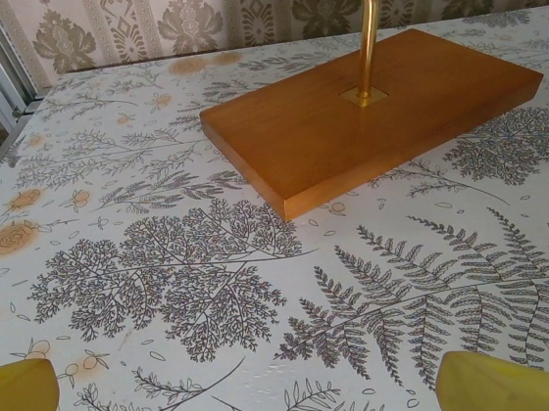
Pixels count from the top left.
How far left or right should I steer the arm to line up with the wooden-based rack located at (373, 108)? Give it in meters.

Right: 0.090 m.

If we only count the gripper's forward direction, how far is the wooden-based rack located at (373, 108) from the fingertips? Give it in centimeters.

20.5 cm.

